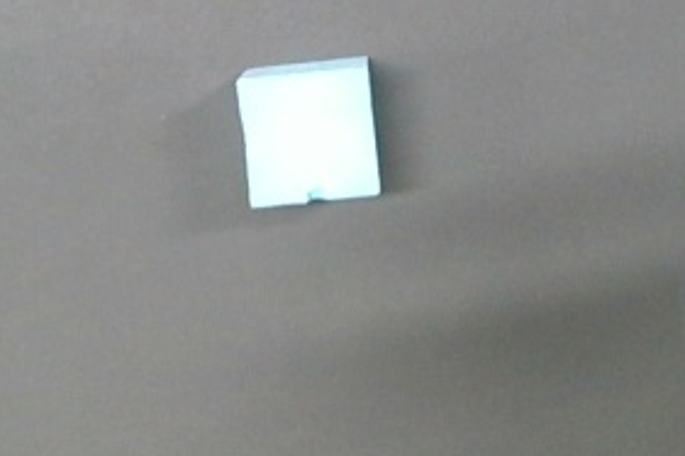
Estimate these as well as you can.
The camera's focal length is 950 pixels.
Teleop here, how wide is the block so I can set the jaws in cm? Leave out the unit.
5.9
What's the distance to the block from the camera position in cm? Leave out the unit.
42.9
